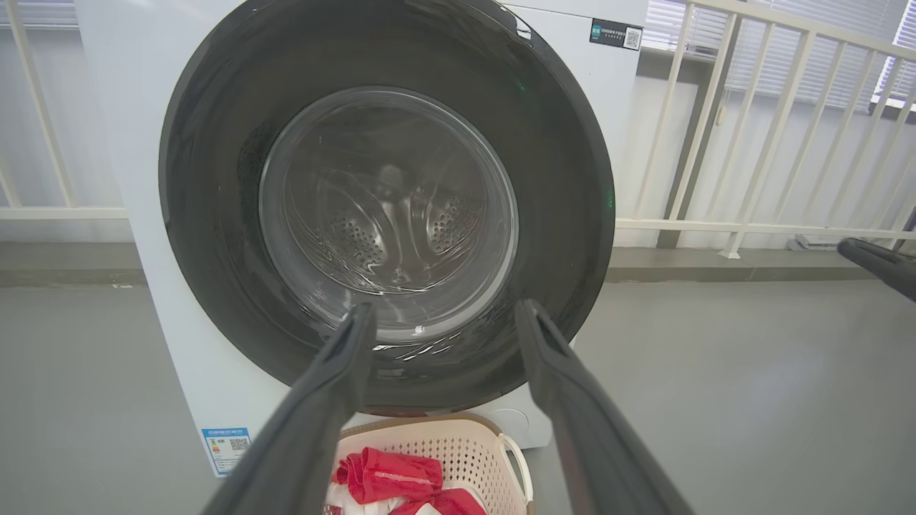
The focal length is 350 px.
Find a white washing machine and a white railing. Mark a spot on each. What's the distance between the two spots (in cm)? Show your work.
White washing machine: pixel (363, 141), depth: about 41.7 cm
White railing: pixel (730, 227), depth: about 167.0 cm
Difference in the image plane: about 142.6 cm
Depth difference = 167.0 - 41.7 = 125.3 cm
Total distance = sqrt(difference in the image plane^2 + depth difference^2) = sqrt(142.6^2 + 125.3^2) = 189.8 cm
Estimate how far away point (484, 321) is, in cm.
47.5
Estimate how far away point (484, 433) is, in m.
0.579
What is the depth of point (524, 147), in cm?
37.5
